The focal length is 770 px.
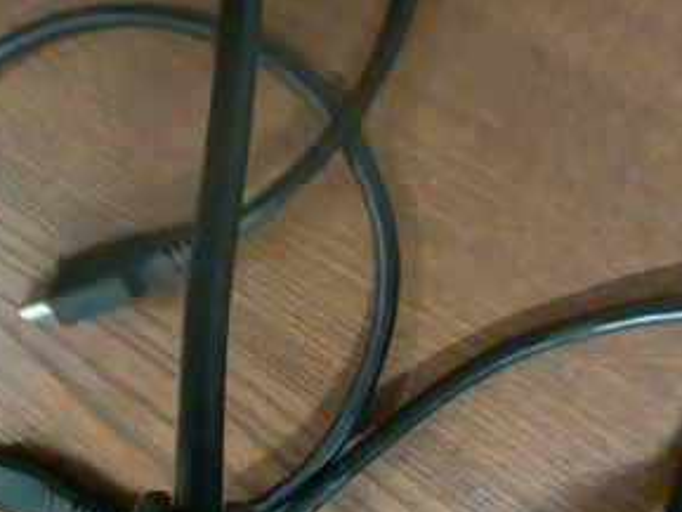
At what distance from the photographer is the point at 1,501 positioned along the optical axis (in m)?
0.189

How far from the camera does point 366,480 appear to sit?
18.9cm

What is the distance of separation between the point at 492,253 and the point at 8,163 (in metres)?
0.127

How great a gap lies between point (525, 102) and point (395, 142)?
0.030m

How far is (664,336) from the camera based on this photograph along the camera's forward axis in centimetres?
18.4

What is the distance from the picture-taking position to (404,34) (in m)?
0.187

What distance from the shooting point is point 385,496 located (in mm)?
189

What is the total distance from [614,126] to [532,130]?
0.057ft

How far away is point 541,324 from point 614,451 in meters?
0.032

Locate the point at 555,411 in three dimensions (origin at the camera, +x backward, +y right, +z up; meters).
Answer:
(-0.186, 0.048, -0.036)

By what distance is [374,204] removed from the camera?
0.612 feet

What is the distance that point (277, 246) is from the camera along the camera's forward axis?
190mm

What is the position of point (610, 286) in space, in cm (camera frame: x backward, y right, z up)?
(-18.5, 5.9, -0.7)

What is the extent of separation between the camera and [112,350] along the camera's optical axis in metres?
0.194

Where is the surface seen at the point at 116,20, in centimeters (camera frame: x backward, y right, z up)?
(-19.2, -5.8, 6.1)

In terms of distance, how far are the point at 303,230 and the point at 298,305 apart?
0.019m

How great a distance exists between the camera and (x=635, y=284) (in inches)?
7.25

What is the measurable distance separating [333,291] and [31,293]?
0.265 feet
